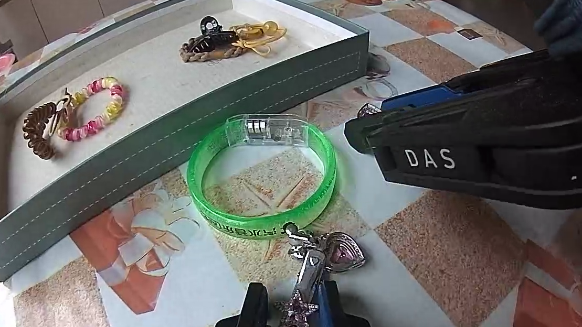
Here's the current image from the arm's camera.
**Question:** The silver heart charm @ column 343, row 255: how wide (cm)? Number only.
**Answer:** 1.5

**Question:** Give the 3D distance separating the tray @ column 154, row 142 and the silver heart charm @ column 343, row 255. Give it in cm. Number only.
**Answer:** 10.8

